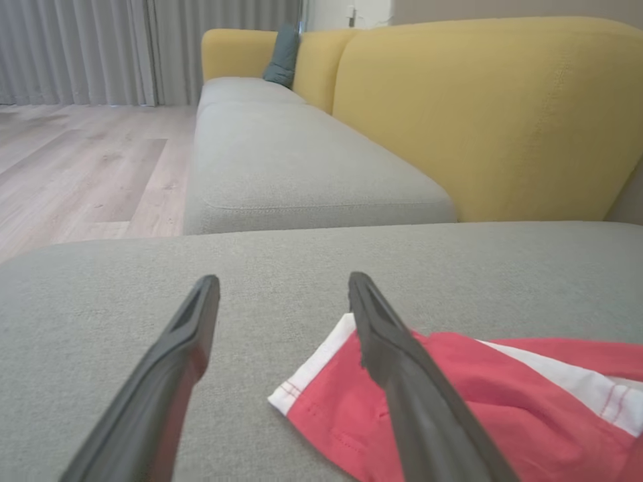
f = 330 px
viewer distance to the surface at x=94, y=249: 36.6 cm.
estimated depth of the surface at x=545, y=274: 39.3 cm.
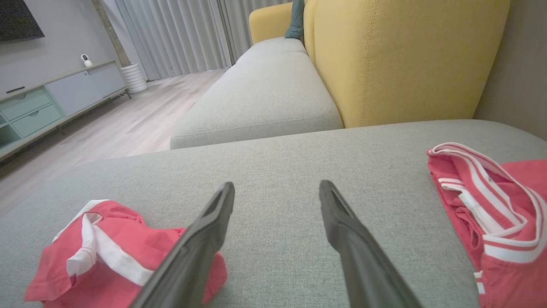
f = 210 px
viewer distance to the surface at x=294, y=48: 158.2 cm.
estimated depth of the surface at x=145, y=262: 17.2 cm.
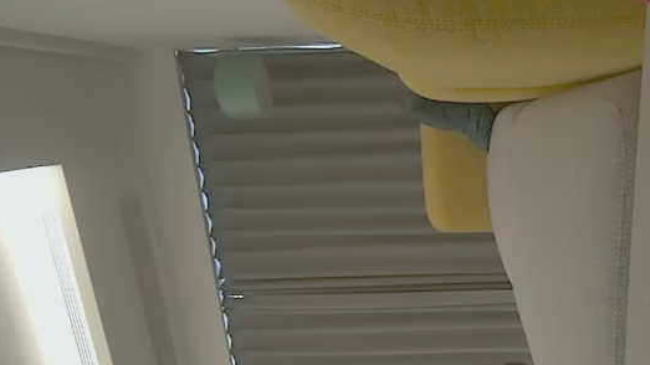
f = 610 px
viewer distance to the surface at x=31, y=39: 317.9 cm.
estimated depth of the surface at x=101, y=353: 333.8 cm.
